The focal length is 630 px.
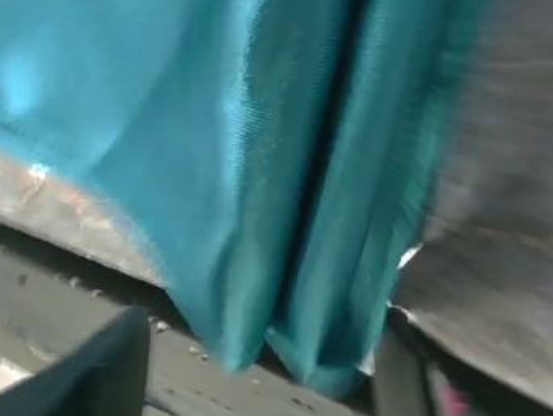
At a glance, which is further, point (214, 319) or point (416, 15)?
point (214, 319)

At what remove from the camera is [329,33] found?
9.4 cm

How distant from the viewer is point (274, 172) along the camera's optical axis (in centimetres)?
10.9

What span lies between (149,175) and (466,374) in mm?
92

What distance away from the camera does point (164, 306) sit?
8.48 inches

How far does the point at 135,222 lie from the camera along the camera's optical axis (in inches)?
7.27

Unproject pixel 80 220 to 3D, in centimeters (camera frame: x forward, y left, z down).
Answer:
(20.6, 6.4, 0.4)

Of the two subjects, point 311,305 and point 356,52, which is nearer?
point 356,52

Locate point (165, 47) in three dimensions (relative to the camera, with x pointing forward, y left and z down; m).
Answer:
(0.129, 0.022, -0.032)

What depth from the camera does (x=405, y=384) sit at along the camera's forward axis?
0.367 feet

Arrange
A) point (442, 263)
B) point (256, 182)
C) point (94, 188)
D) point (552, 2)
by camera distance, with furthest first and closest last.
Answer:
point (94, 188) → point (442, 263) → point (256, 182) → point (552, 2)

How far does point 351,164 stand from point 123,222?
10.5 centimetres

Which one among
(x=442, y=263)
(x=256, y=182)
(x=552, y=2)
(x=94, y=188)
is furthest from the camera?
(x=94, y=188)

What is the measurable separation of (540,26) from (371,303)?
6.2 centimetres

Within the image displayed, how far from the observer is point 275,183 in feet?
0.363

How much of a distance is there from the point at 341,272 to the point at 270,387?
0.341 feet

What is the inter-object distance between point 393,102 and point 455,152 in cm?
2.0

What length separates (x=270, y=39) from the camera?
0.095 metres

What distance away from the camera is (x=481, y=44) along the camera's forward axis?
0.320 feet

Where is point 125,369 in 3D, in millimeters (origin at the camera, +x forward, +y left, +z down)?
(117, 28, 30)

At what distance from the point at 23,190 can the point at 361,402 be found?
0.130m

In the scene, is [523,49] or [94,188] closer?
[523,49]

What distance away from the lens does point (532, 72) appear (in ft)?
0.316
